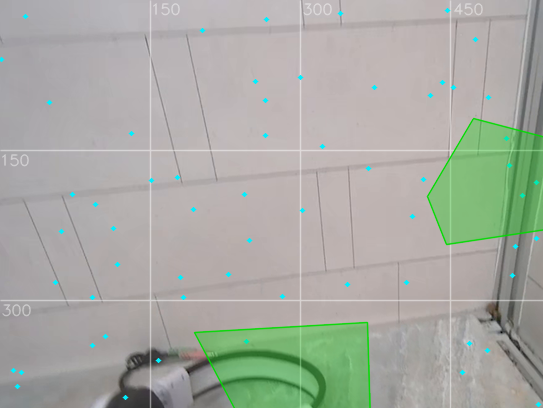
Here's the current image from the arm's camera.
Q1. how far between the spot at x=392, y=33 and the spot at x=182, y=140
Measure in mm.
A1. 244 mm or so.

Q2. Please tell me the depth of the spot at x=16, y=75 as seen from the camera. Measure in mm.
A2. Looks like 485 mm.

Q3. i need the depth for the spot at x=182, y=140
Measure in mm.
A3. It's 499 mm away.

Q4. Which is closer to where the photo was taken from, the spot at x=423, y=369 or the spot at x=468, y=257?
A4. Looks like the spot at x=423, y=369.

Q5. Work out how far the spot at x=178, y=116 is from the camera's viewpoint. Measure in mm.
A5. 492 mm, roughly.

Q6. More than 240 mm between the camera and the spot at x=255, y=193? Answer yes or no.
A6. Yes

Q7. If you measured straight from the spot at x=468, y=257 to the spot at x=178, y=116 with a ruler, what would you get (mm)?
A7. Estimated: 387 mm.

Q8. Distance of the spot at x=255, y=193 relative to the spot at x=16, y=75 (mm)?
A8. Around 234 mm, point to point.

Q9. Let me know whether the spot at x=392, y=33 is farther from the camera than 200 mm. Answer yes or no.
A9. Yes

